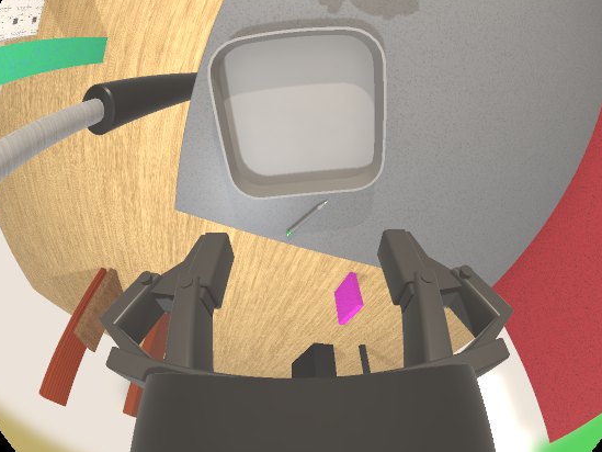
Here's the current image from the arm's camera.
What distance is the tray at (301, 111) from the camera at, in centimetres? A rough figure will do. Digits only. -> 29
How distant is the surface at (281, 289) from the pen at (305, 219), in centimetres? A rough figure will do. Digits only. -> 159
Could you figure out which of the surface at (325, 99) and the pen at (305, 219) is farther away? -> pen at (305, 219)
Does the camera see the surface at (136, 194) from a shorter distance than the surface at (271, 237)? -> No
